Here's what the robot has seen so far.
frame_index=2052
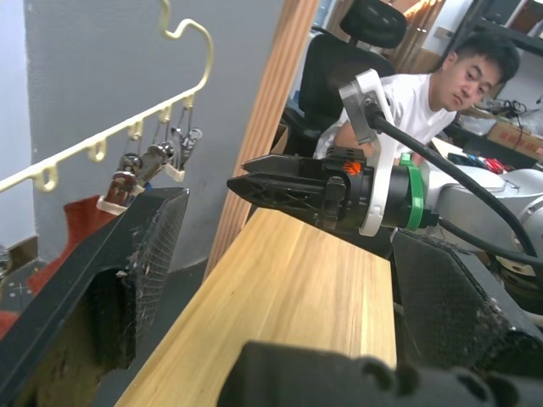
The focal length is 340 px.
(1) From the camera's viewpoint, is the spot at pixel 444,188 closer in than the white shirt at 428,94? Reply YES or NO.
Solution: YES
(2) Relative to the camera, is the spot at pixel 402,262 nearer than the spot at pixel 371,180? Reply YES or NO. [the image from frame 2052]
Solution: YES
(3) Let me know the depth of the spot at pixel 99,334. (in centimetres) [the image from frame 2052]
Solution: 6.5 centimetres
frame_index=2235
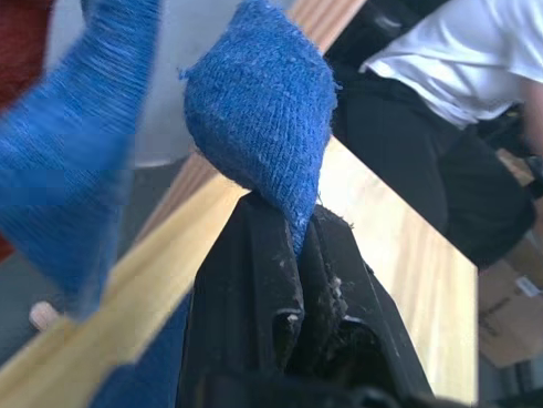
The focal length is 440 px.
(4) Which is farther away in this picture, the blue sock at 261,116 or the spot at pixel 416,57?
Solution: the spot at pixel 416,57
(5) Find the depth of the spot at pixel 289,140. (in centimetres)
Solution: 8.2 centimetres
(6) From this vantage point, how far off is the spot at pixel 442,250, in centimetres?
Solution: 49.3 centimetres
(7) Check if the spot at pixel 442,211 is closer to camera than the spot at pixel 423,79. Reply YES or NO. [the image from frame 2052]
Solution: YES
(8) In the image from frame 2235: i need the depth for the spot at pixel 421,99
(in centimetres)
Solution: 92.4 centimetres
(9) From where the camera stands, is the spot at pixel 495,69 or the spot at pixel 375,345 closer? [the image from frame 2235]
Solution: the spot at pixel 375,345
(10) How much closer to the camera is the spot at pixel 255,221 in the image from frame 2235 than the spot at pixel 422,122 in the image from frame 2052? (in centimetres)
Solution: 98.1 centimetres
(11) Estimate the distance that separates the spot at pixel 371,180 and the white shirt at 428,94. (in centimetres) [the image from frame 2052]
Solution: 94.9 centimetres
